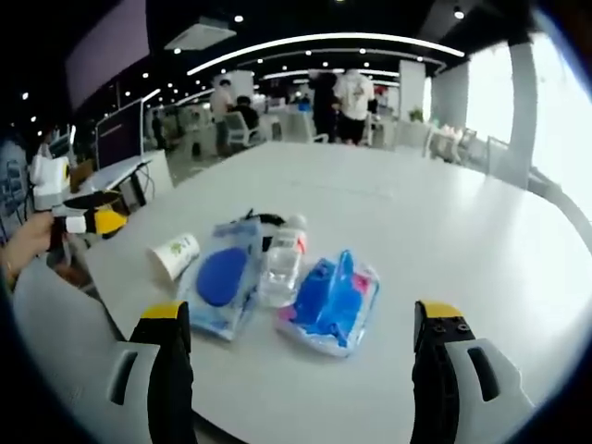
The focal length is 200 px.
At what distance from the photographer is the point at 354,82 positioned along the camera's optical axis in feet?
6.639

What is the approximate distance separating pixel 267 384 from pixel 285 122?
2.710m

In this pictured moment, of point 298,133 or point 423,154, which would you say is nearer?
point 423,154

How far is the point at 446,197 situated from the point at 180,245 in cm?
69.9

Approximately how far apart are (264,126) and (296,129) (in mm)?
1269

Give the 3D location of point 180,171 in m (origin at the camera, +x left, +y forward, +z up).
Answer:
(2.362, 3.301, 0.927)

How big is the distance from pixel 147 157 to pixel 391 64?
586.5 centimetres

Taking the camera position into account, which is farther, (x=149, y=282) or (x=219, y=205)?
(x=219, y=205)

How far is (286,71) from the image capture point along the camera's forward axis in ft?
14.523

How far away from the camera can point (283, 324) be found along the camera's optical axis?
20.5 centimetres

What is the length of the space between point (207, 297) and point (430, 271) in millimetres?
352

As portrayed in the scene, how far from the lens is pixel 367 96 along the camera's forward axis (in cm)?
212.7

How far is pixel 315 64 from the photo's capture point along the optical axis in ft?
13.739

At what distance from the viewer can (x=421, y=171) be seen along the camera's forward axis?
0.688m

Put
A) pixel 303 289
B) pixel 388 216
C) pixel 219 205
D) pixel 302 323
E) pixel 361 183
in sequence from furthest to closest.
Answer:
pixel 361 183 > pixel 219 205 > pixel 388 216 > pixel 303 289 > pixel 302 323

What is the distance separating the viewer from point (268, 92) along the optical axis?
305.1cm

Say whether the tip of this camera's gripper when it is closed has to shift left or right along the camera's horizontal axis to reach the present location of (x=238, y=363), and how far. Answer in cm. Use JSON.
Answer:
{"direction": "left", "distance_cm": 8.2}

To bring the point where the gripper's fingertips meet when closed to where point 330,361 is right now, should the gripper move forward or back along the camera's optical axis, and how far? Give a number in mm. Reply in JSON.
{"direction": "forward", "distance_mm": 47}

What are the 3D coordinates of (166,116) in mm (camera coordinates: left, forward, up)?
(3407, 3665, 2620)

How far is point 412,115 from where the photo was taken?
268.7cm

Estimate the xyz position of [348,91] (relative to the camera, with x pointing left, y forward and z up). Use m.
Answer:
(-0.621, 2.097, 1.642)

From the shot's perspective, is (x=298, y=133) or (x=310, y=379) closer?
(x=310, y=379)

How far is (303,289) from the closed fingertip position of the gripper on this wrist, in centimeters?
13.6

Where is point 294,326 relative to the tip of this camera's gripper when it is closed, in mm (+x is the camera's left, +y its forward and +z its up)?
(17, 62, -62)

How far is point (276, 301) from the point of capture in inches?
9.83

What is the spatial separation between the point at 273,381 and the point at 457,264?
13.93 inches

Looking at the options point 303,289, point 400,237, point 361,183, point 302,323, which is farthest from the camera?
point 361,183
